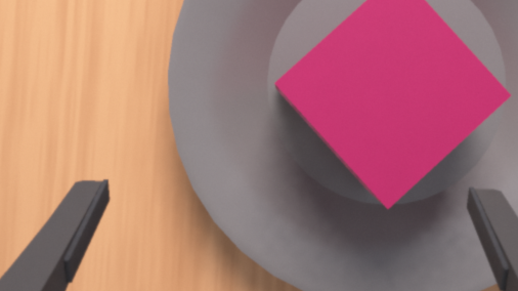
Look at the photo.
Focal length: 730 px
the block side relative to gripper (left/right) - Right.
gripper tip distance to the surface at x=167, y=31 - 16.3 cm.
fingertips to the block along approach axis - 9.3 cm.
